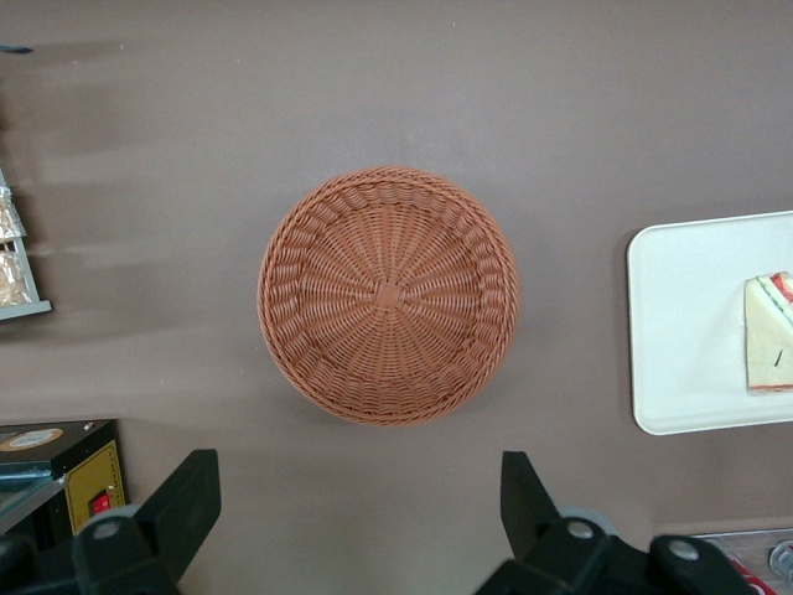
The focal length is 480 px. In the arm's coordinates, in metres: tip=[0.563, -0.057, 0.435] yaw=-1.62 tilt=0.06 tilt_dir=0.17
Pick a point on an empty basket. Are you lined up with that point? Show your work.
Empty basket: pixel (387, 296)
Going straight down, the gripper lands at: (392, 308)
Offset right in the image ≈ -0.006 m
Offset up in the image ≈ 0.014 m
Image right, in the arm's axes = (cos(yaw), sin(yaw)) = (cos(-1.62), sin(-1.62)) = (-0.049, -0.999)
Image up, in the arm's axes = (-sin(yaw), cos(yaw)) = (0.999, -0.049)
Move = offset right * image right + offset up * image up = -0.006 * (-0.049, -0.999) + 0.014 * (0.999, -0.049) = (0.014, 0.005) m
Goal = tip + move = (0.563, -0.057) + (0.014, 0.005) = (0.577, -0.052) m
Distance to move = sqrt(0.014^2 + 0.005^2) = 0.015 m
Lined up (within 0.02 m)? 0.015 < 0.02, so yes
